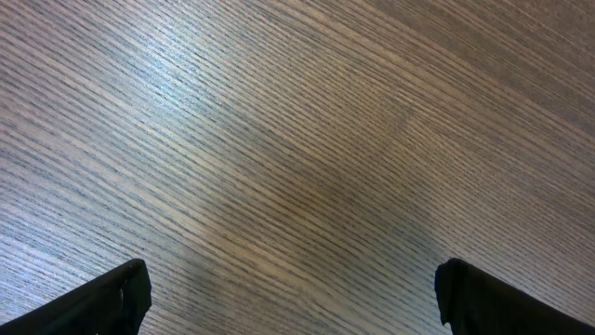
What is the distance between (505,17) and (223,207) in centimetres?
16.0

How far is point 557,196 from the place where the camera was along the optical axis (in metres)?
0.147

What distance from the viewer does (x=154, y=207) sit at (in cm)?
12.8

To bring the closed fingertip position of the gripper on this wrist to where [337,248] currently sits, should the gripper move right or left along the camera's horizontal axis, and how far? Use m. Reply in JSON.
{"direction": "right", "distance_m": 0.019}

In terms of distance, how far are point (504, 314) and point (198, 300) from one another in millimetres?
113

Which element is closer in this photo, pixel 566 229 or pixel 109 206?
pixel 109 206

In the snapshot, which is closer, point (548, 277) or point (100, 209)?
point (100, 209)

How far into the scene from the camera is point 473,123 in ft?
0.466

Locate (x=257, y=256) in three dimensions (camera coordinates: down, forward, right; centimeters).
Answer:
(3.9, 13.3, -1.8)

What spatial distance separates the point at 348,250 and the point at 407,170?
1.80 inches

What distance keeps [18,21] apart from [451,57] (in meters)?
0.186

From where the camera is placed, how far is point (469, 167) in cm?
14.2

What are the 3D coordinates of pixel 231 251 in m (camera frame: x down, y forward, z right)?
(0.036, 0.132, -0.029)

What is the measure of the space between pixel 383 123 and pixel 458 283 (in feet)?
0.244

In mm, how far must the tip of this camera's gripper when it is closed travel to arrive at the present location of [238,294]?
50

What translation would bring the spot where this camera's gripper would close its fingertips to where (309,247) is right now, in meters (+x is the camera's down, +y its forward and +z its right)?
(0.002, 0.040, 0.005)

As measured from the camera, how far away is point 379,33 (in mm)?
137

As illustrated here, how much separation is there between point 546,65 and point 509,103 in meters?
0.027

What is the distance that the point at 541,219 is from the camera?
0.147 m

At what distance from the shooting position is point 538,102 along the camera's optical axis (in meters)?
0.146

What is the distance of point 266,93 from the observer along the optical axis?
0.433 feet

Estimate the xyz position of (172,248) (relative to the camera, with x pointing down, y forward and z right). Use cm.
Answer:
(3.5, 12.9, -5.4)

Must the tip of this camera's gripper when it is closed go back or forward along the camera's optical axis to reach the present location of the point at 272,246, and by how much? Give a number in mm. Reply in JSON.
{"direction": "forward", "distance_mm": 38}

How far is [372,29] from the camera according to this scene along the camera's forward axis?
13.6 cm
